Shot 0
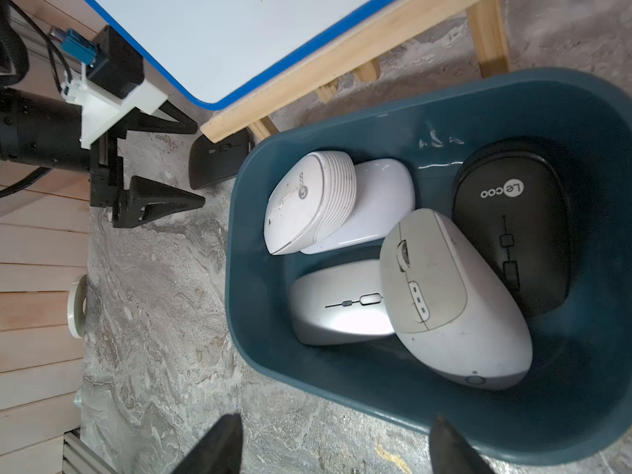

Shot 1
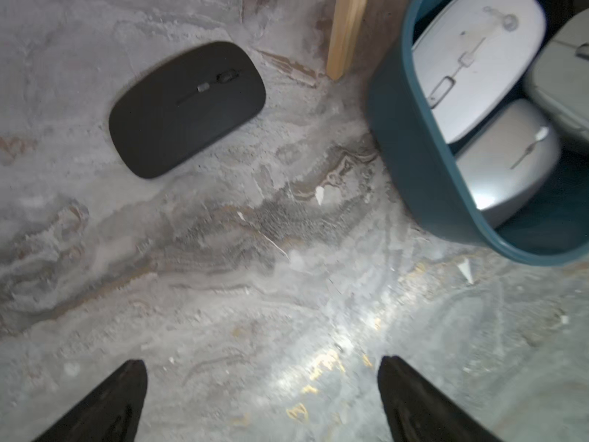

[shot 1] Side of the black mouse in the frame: left.
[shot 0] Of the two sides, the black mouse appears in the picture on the right.
